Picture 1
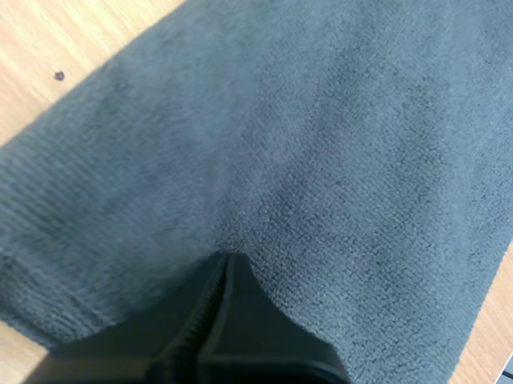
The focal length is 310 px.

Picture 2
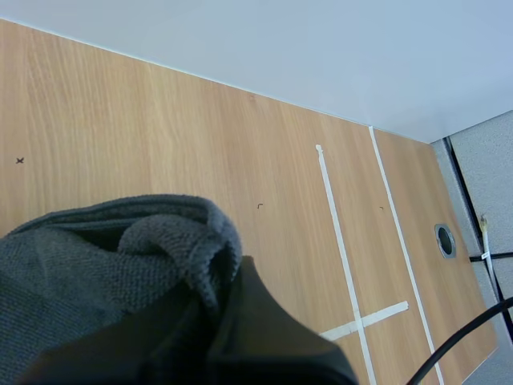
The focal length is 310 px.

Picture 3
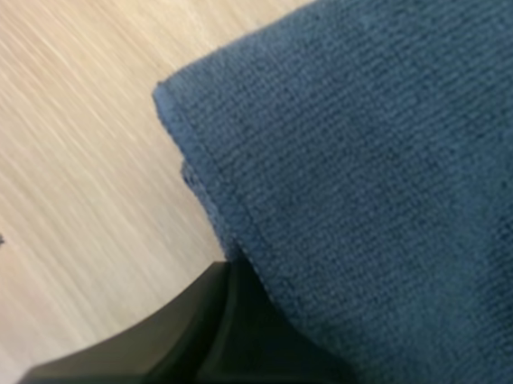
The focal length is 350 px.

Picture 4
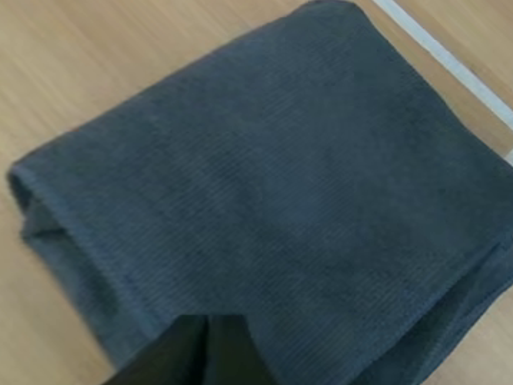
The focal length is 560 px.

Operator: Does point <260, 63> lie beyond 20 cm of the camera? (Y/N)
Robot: Y
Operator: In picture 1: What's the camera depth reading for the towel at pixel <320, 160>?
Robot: Maybe 13.4 cm.
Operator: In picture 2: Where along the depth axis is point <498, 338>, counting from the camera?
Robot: Around 63.9 cm.
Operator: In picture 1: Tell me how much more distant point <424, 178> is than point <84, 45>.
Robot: Estimated 4.7 cm.
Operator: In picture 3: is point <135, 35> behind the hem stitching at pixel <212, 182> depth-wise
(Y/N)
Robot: Y
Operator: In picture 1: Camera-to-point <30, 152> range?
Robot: It's 9.7 cm away.
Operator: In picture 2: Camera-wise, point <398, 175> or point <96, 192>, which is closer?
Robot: point <96, 192>
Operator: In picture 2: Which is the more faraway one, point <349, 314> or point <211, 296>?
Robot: It's point <349, 314>.
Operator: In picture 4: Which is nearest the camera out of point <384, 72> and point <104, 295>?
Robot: Point <104, 295> is nearer the lens.
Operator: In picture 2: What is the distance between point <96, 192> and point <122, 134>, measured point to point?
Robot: About 5.8 cm.
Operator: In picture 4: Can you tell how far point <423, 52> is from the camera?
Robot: The camera is 36.0 cm from point <423, 52>.
